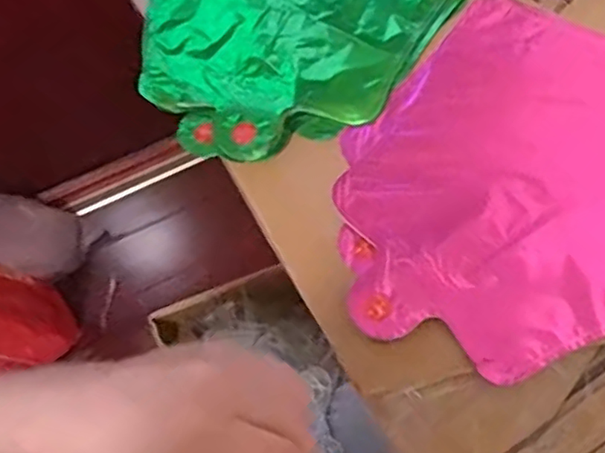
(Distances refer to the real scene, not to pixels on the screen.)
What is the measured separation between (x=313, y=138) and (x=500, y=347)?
18.1cm

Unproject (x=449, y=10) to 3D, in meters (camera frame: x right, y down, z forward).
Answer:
(0.109, -0.159, 0.425)

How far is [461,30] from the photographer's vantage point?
415 mm

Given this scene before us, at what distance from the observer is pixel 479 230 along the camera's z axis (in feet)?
1.14

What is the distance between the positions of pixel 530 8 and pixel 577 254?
0.20 meters

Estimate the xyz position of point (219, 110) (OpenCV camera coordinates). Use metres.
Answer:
(-0.049, -0.077, 0.422)

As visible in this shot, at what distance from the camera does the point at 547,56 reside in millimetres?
393

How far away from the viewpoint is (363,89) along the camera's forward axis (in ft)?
1.34

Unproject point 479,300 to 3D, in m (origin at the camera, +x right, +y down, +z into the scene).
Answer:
(0.103, 0.043, 0.328)

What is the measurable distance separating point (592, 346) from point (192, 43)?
340 mm

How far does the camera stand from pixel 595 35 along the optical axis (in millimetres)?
394

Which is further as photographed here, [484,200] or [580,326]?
[484,200]

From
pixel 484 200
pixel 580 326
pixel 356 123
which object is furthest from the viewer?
pixel 356 123

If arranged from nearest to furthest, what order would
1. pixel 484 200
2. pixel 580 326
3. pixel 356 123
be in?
pixel 580 326 < pixel 484 200 < pixel 356 123

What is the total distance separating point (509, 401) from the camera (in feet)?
1.01

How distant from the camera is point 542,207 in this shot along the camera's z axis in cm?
34.5

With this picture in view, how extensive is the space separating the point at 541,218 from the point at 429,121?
10.3cm

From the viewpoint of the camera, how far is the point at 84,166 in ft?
4.52

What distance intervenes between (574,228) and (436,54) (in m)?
0.16

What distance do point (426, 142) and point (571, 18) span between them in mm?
152

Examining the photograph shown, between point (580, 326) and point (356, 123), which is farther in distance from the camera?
point (356, 123)

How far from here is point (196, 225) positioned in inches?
54.14
